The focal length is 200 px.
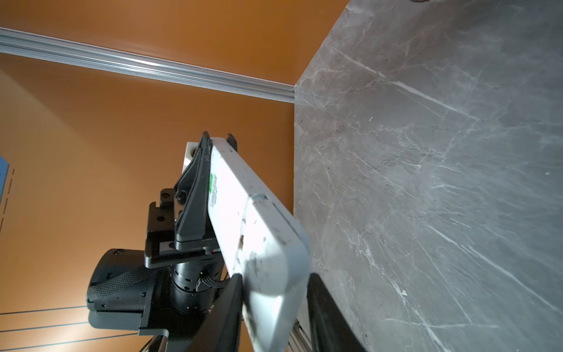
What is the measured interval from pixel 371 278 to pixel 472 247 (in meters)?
0.154

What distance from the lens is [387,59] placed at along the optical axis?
12.07 inches

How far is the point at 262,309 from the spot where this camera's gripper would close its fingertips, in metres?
0.015

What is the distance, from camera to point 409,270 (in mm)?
248

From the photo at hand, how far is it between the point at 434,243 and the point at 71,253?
766mm

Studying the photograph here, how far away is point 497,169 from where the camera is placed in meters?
0.175

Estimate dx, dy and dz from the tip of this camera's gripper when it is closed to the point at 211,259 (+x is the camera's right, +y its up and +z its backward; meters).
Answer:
(-0.059, -0.028, -0.092)

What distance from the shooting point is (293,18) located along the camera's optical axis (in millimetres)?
462

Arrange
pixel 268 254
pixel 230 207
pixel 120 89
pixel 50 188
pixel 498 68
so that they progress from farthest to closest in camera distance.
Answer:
pixel 120 89
pixel 50 188
pixel 498 68
pixel 230 207
pixel 268 254

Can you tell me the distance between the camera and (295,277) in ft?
0.226

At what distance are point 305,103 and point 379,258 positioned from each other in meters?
0.447

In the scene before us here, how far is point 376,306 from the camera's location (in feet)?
0.963

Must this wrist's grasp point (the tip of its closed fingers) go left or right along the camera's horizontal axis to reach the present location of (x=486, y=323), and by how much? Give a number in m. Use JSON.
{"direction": "right", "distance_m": 0.189}

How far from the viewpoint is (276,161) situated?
68.3cm

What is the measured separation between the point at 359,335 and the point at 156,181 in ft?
1.948

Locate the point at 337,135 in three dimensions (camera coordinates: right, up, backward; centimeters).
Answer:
(13.5, 7.1, -42.5)

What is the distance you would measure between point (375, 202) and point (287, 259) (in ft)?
0.941

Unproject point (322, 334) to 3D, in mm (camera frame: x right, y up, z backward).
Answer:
(16, -52, -67)

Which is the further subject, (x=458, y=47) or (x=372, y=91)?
(x=372, y=91)

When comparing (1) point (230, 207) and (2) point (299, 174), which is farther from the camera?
(2) point (299, 174)

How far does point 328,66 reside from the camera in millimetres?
485

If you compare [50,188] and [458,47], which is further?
[50,188]

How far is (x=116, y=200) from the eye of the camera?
0.548 metres

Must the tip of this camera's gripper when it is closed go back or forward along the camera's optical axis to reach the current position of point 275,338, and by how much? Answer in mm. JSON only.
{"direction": "back", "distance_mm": 19}

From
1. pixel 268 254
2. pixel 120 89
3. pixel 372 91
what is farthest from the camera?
pixel 120 89

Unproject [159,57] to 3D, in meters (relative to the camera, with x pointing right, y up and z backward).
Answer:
(-0.352, 0.321, -0.601)

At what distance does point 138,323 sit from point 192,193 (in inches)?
6.38
